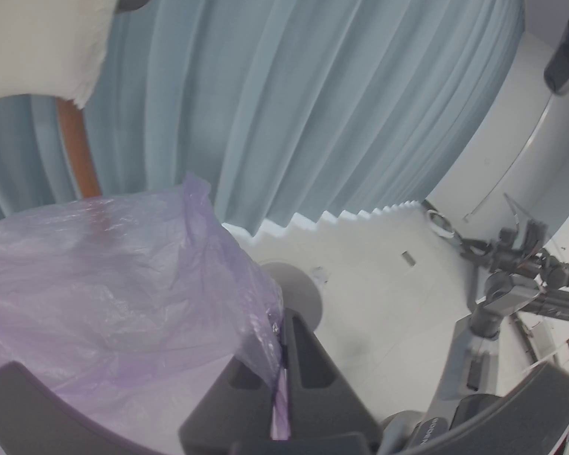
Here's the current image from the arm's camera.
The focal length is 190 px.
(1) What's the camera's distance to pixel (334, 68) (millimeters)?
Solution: Approximately 448 millimeters.
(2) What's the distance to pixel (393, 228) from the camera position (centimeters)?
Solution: Its depth is about 140.9 centimeters.
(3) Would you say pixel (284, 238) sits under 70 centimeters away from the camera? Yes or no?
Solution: no
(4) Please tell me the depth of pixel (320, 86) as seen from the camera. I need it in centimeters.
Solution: Maybe 40.3 centimeters.
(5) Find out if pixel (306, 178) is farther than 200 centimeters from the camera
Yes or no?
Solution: no
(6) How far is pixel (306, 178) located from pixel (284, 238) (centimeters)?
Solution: About 32.8 centimeters apart.
